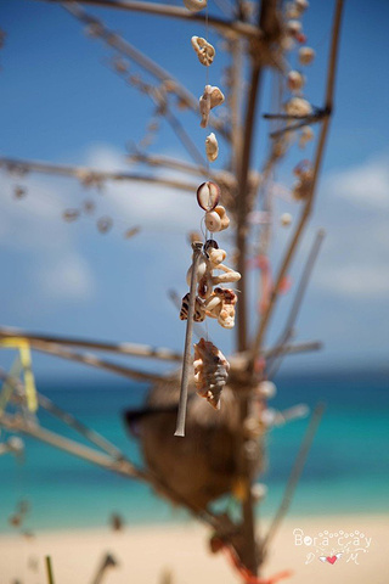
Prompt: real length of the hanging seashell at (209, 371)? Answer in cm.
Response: 4.1

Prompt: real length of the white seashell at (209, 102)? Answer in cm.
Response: 2.4

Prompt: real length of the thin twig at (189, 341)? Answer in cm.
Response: 11.2

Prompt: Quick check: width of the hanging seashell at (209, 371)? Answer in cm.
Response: 2.0

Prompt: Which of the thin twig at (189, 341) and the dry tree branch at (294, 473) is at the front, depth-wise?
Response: thin twig

